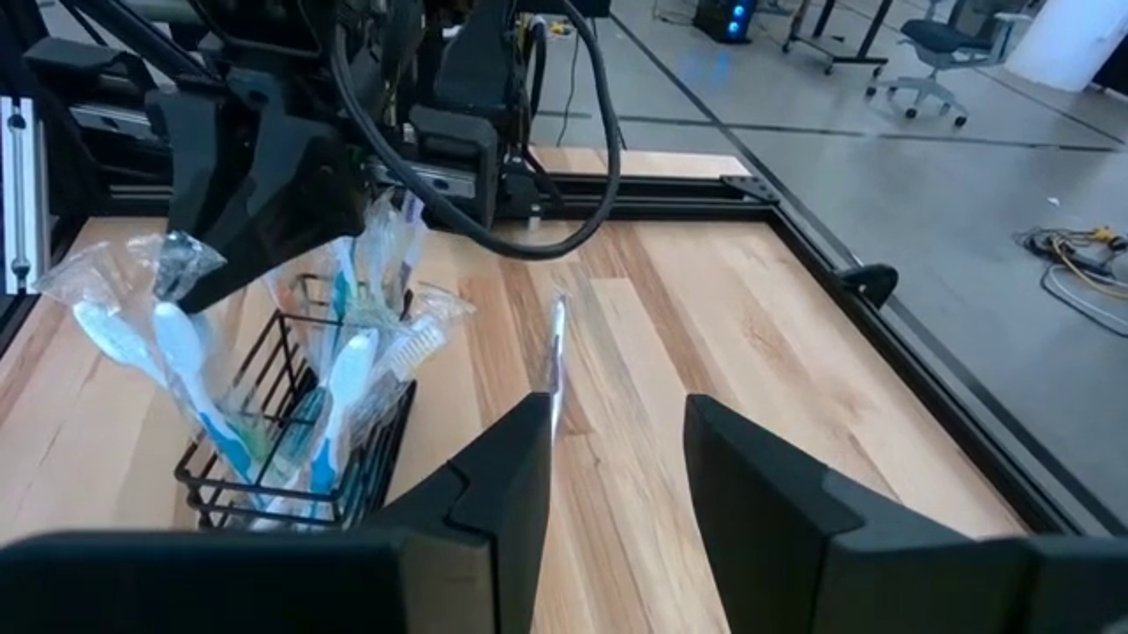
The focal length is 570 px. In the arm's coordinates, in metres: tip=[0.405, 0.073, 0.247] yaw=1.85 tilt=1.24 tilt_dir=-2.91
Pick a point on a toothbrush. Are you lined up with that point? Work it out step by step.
Toothbrush: at (178, 335)
Where the gripper would land if lowered straight down: below the picture
Gap right in the picture ≈ -0.141 m
Gap up in the picture ≈ 0.081 m
Picture right, in the arm's axes = (cos(yaw), sin(yaw)) = (cos(1.85), sin(1.85)) = (-0.276, 0.961)
Picture up, in the arm's axes = (-sin(yaw), cos(yaw)) = (-0.961, -0.276)
Move = gap right × picture right + gap up × picture up = -0.141 × (-0.276, 0.961) + 0.081 × (-0.961, -0.276) = (-0.039, -0.158) m
Target = tip + move = (0.405, 0.073) + (-0.039, -0.158) = (0.366, -0.085) m
Length of the move = √((-0.039)² + (-0.158)²) = 0.163 m
Lined up (within 0.02 m)? 0.163 ≥ 0.02, so no
